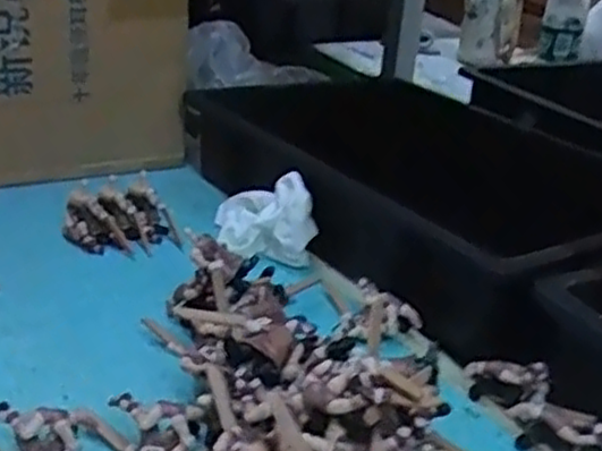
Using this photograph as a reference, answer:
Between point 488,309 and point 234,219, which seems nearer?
point 488,309

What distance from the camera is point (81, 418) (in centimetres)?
49.8

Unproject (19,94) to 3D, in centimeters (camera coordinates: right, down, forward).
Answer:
(-27.5, -12.8, 79.1)

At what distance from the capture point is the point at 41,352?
1.921 feet

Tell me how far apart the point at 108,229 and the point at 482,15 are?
90.4 cm

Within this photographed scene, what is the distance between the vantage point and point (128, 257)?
0.714 m

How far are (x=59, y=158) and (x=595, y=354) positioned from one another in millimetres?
554

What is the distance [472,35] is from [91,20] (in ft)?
2.706

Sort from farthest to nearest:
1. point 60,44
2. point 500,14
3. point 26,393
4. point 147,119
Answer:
point 500,14 → point 147,119 → point 60,44 → point 26,393

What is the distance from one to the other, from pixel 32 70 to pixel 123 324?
0.306 m

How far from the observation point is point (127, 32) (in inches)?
31.66

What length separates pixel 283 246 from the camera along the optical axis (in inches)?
27.68

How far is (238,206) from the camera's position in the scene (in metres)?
0.768

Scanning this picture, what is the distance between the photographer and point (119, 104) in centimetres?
83.3

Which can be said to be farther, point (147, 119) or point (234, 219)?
point (147, 119)

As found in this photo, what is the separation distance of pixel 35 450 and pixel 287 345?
0.159 meters

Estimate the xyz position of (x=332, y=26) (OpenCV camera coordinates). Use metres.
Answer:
(0.059, -0.375, 1.543)

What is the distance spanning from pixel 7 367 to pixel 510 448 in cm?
34.4

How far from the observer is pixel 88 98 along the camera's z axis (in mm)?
820

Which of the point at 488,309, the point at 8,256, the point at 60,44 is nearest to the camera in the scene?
the point at 488,309

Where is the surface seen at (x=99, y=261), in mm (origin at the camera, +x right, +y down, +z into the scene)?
(-175, 31, 705)

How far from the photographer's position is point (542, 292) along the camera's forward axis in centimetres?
56.6
